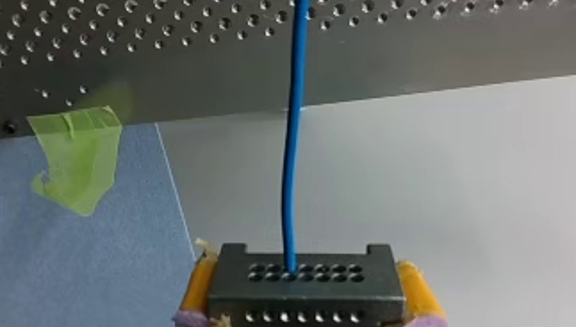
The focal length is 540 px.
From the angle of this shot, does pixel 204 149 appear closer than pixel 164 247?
No

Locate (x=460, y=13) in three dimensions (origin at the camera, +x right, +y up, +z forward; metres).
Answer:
(0.122, 0.105, 0.384)

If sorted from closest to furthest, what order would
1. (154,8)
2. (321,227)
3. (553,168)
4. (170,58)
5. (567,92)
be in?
(154,8)
(170,58)
(567,92)
(553,168)
(321,227)

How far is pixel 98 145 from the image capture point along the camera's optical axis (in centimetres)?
45.2

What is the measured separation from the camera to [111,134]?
0.449 m

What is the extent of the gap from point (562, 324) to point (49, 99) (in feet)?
2.332

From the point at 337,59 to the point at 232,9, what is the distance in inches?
3.35

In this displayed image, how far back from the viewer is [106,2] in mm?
376

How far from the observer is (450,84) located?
423 mm

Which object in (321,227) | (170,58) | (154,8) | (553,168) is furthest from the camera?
(321,227)

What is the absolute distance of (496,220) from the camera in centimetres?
69.4

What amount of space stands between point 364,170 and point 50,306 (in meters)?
0.395

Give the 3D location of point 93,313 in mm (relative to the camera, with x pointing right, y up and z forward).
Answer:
(-223, -172, 614)

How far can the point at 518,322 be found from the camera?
29.51 inches

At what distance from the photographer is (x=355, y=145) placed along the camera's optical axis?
24.97 inches

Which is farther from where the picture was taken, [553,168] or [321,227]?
[321,227]

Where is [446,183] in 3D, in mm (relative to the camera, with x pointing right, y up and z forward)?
(196, -24, 659)

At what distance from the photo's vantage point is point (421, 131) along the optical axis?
0.617 metres

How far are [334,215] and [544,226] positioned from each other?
0.278m

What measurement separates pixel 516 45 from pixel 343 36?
0.425ft

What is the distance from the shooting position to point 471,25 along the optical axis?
0.390 metres

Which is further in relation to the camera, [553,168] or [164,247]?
[553,168]

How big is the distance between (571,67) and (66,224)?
491 millimetres
